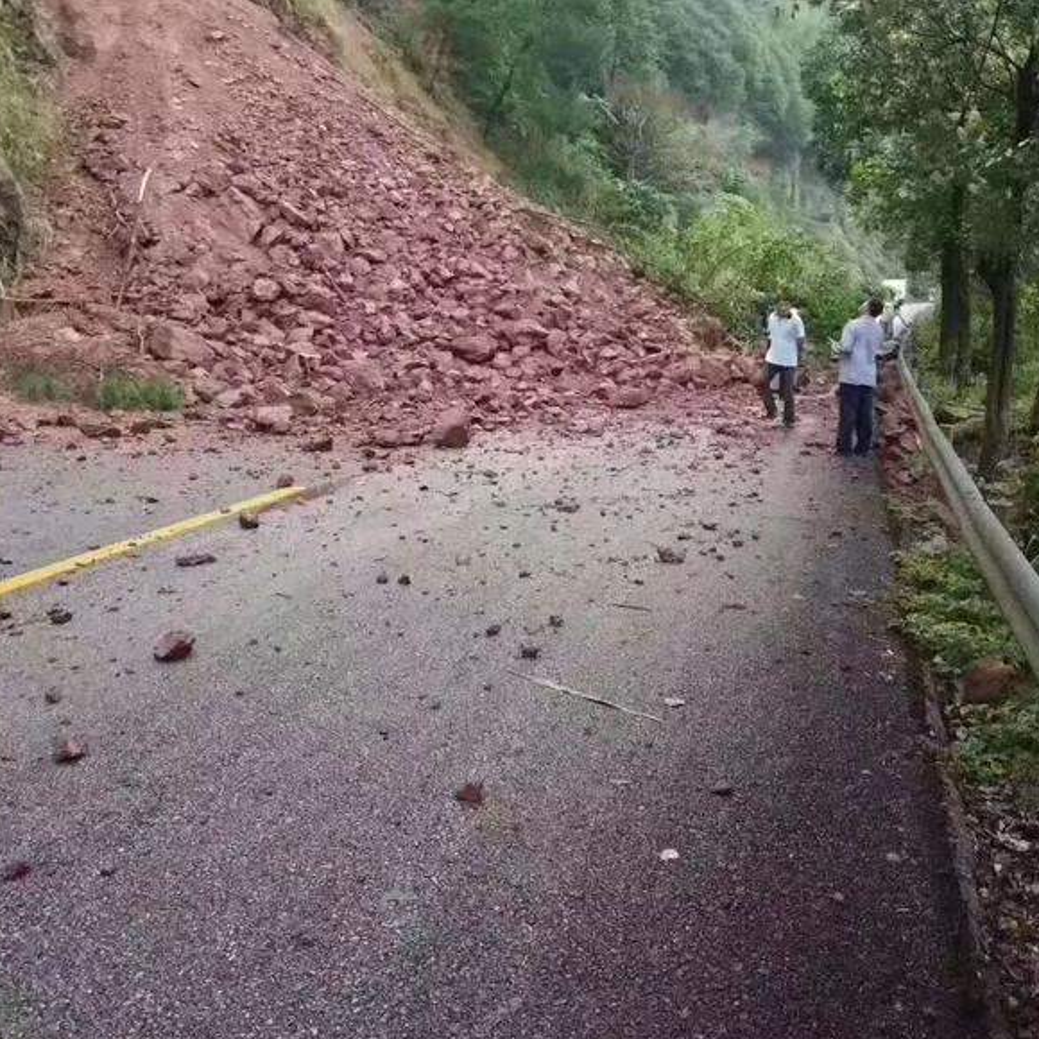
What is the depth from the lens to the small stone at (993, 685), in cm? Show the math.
Edges: (962, 682), (1018, 682)
Physical size across the view ≈ 23.3 cm
Apparent size = 1018 - 962 = 56 px
Focal length ≈ 1060 px
Depth = focal length * physical size / apparent size = 1060 * 23.3 / 56 = 441.0 cm
